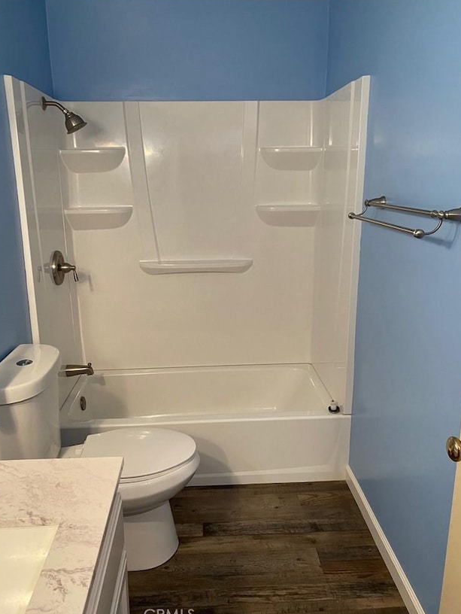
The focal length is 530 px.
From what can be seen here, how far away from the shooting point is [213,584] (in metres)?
1.95

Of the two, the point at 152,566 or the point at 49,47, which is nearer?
the point at 152,566

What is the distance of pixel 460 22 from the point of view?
1.34 meters

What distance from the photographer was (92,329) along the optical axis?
292 cm

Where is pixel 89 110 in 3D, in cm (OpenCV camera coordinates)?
(-70, -98, 264)

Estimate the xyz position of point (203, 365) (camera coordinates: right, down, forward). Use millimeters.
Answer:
(-154, 332, 3016)

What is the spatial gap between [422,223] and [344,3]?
137 centimetres

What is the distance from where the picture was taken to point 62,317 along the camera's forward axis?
2.58m

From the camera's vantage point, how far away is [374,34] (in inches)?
77.9

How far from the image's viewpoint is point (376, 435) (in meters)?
2.10

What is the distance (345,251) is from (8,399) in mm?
1482

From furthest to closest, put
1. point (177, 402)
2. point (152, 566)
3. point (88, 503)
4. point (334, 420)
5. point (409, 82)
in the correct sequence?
point (177, 402) → point (334, 420) → point (152, 566) → point (409, 82) → point (88, 503)

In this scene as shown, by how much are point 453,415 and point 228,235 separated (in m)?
1.68

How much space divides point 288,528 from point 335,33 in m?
2.28

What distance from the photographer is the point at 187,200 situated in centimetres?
279

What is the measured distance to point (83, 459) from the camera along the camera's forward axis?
124cm

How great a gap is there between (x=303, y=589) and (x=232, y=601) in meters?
0.26

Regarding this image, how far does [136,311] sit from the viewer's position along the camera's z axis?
292cm

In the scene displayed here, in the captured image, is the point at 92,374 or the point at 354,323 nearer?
the point at 354,323

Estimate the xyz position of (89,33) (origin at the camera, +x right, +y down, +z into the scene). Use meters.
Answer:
(-0.69, -1.34, 2.58)

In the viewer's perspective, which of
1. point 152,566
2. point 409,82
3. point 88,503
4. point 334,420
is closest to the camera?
point 88,503

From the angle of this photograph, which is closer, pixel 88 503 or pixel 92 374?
pixel 88 503

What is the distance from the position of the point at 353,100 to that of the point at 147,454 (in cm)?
162
